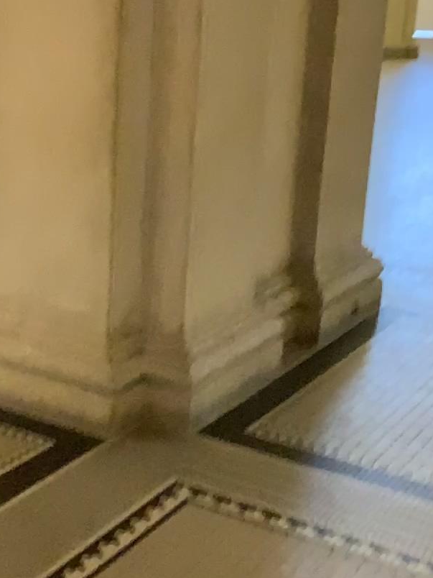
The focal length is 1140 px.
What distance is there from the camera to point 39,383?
3.73 m

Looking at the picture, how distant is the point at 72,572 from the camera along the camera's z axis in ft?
9.31

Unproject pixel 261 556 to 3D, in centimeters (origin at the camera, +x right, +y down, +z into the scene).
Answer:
(11, 69, 298)

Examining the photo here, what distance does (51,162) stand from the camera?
3680mm

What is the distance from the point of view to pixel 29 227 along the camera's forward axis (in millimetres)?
3788

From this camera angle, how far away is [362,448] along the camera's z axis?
12.1 ft

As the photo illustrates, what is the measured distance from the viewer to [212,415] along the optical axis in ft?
12.5

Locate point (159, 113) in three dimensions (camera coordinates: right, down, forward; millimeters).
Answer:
(-185, -559, 3647)

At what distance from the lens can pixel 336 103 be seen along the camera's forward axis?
4.52m

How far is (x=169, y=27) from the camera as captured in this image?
357 centimetres

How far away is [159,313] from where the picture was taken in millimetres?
3774
